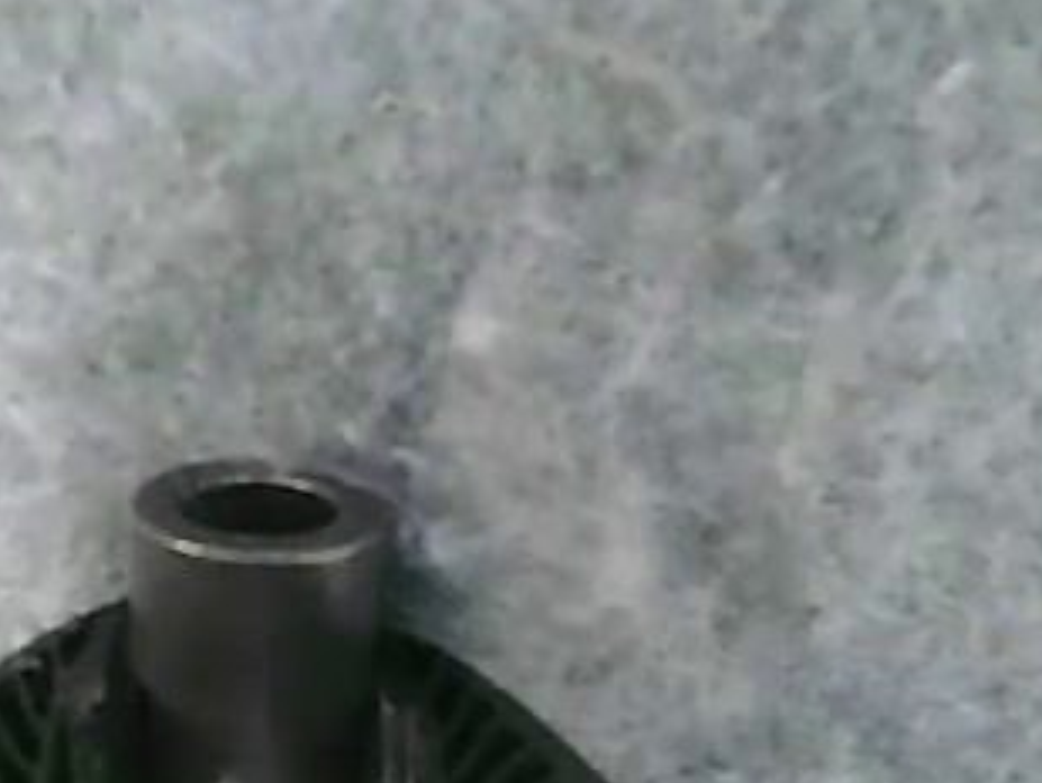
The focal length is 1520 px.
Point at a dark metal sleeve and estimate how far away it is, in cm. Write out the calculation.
Location: (254, 561)
Endpoints: (142, 704), (370, 726)
Size in the image = √((370 − 142)² + (726 − 704)²) = 229 px
Actual size ≈ 1.7 cm
Depth = focal length × actual size ÷ size in the image = 1520 × 1.7 ÷ 229 = 11.3 cm
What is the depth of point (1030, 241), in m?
0.113
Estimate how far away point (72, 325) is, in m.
0.118
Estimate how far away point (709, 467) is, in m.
0.120
